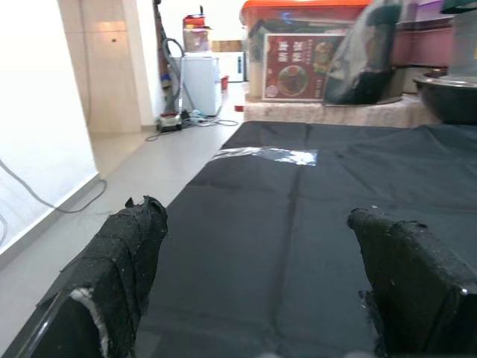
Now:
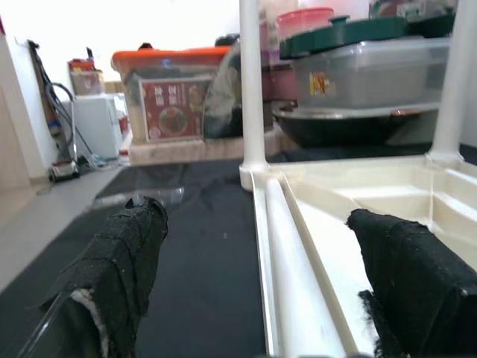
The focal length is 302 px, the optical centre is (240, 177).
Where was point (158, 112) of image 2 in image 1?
[279, 70]
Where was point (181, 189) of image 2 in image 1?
[311, 150]
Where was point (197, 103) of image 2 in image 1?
[322, 62]
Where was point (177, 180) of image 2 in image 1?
[302, 140]
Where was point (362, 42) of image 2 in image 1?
out of view
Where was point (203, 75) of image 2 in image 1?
[335, 31]
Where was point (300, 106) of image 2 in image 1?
[451, 73]
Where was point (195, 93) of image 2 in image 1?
[322, 51]
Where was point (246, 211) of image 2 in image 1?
[397, 186]
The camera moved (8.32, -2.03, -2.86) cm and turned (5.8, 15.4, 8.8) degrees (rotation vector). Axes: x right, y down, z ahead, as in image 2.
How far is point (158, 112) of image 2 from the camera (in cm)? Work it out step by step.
In image 1: (279, 70)
Lens distortion: small
Corrected for the turn = (279, 70) rotated by (-5.8, -15.4, -8.8) degrees = (183, 104)
Disparity in x = 183 - 158 = 25 px
Pixels from centre = 183 - 240 = -57 px
Depth = (focal length * move right - pixels from centre * move ahead) / disparity = (302 * 8.32 - (-57) * (-2.86)) / 25 = (2512.64 - 163.02) / 25 = 2349.62 / 25 = 94.0 cm
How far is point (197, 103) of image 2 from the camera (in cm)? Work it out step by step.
In image 1: (322, 62)
Lens distortion: small
Corrected for the turn = (322, 62) rotated by (-5.8, -15.4, -8.8) degrees = (223, 94)
Disparity in x = 223 - 197 = 26 px
Pixels from centre = 223 - 240 = -17 px
Depth = (focal length * move right - pixels from centre * move ahead) / disparity = (302 * 8.32 - (-17) * (-2.86)) / 26 = (2512.64 - 48.62) / 26 = 2464.02 / 26 = 94.8 cm
